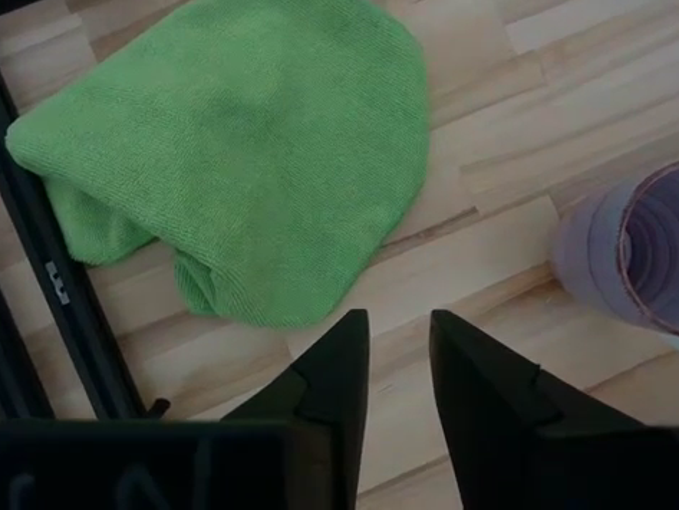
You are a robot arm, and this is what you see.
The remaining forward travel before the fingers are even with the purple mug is 6.8 in.
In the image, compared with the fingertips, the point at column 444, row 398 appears lower.
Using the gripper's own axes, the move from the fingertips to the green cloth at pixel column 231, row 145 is 3.5 in left, 0.9 in up and 7.3 in forward.
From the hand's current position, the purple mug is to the right.
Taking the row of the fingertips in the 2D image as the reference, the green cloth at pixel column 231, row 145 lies above it.
